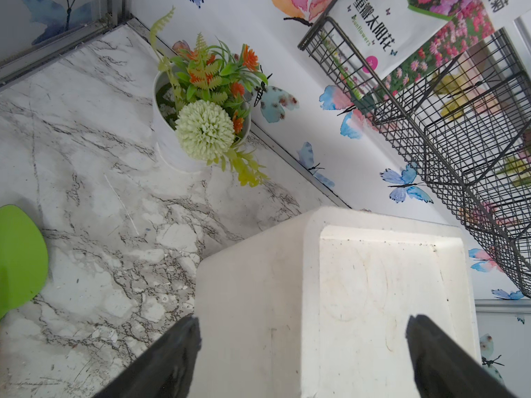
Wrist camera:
How far are the gripper fingertips from the potted plant seen at (204, 80)? No need to be exact.
27 centimetres
How far are the gripper fingertips from the white flower pot seen at (167, 145)? No need to be exact.
31 centimetres
